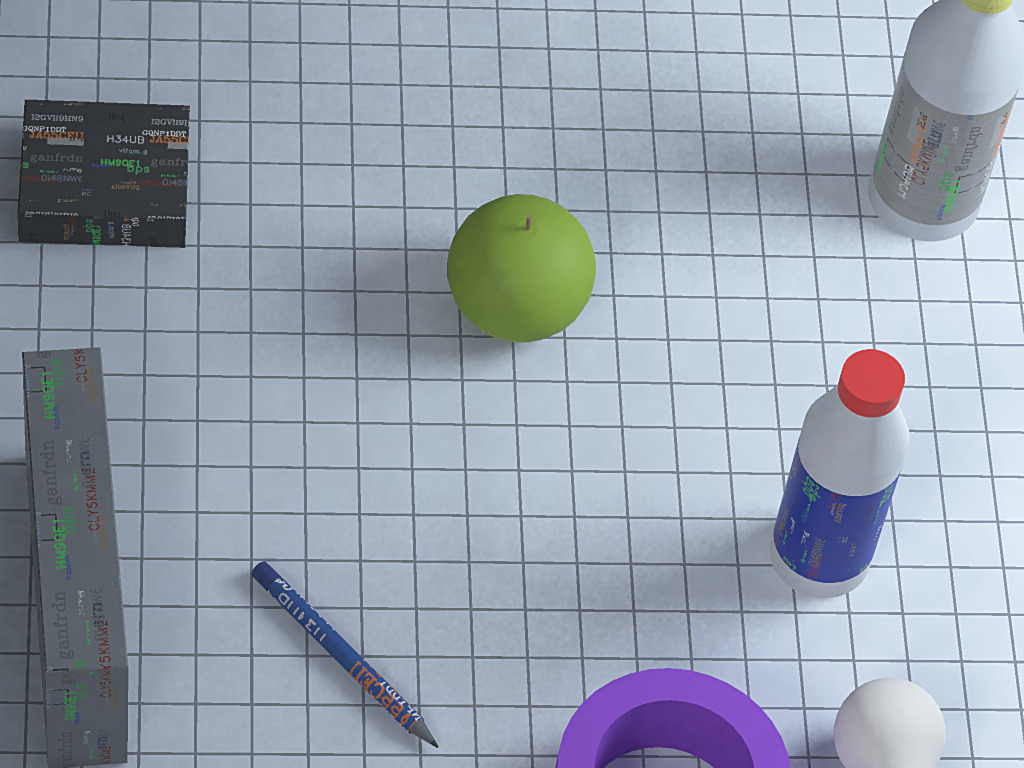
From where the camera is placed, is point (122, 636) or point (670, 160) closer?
point (122, 636)

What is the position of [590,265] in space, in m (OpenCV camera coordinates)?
(0.040, -0.060, 1.985)

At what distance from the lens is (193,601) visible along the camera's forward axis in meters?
1.916

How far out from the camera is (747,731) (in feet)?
6.065

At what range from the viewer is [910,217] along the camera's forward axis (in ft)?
6.760

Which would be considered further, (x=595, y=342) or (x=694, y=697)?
(x=595, y=342)

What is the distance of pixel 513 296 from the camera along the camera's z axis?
1.965 meters

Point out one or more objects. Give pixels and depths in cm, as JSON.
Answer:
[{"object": "box", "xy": [75, 558], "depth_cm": 181.3}, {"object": "pen", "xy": [342, 652], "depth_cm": 189.7}]

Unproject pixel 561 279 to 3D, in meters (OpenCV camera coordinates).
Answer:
(0.025, -0.053, 1.968)

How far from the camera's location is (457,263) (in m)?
1.980

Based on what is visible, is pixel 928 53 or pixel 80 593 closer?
pixel 80 593

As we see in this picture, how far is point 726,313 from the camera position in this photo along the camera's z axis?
2038 millimetres

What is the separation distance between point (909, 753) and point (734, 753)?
8.3 cm

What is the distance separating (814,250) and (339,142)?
0.848 ft

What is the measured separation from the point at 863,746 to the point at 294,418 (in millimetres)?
341

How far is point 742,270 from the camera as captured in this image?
2054 mm

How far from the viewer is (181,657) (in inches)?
74.74
